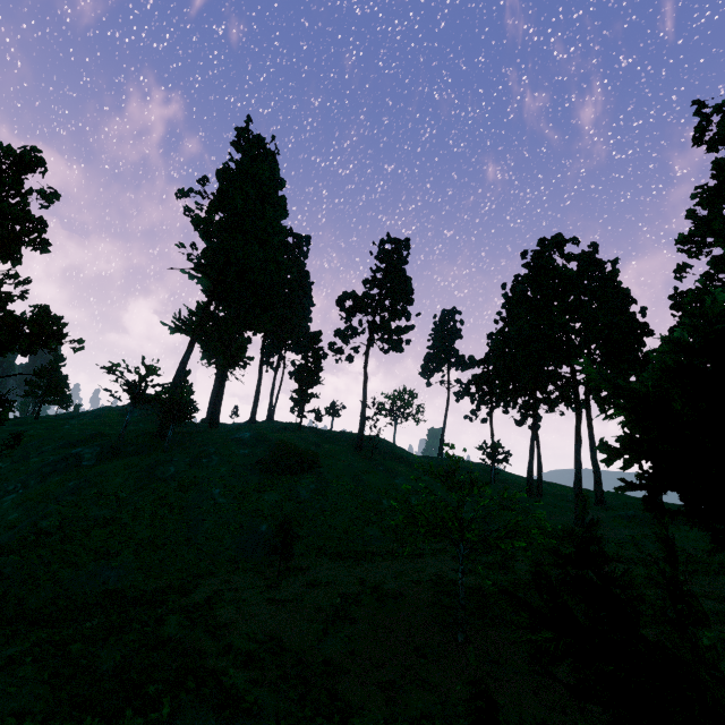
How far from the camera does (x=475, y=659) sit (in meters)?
2.32

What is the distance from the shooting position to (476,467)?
61156mm

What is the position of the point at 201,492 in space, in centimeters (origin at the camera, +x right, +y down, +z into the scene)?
(-1428, 1147, 3206)

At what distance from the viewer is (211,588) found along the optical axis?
20.4 metres

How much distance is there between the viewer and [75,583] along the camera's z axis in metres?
20.5

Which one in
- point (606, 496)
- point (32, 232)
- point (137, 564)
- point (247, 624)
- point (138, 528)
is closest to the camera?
point (247, 624)

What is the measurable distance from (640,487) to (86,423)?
66.1 metres

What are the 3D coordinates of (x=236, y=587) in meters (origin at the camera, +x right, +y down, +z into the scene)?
(-7.14, 12.71, 20.48)

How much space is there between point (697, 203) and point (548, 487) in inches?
1956

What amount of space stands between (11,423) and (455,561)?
6395 centimetres

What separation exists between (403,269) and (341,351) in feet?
62.3

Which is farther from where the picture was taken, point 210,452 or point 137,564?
point 210,452

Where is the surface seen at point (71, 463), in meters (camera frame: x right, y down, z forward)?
(-28.56, 9.96, 35.62)

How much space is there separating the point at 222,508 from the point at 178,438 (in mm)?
20183

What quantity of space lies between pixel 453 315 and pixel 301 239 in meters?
33.9

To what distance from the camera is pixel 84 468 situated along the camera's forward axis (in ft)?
117

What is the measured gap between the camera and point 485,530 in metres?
33.5

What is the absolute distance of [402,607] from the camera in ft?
58.1

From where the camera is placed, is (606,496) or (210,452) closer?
(210,452)

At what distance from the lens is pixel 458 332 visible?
75062 millimetres

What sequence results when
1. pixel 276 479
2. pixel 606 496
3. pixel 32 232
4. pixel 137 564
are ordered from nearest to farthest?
pixel 32 232
pixel 137 564
pixel 276 479
pixel 606 496

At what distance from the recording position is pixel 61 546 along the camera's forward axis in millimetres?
23312
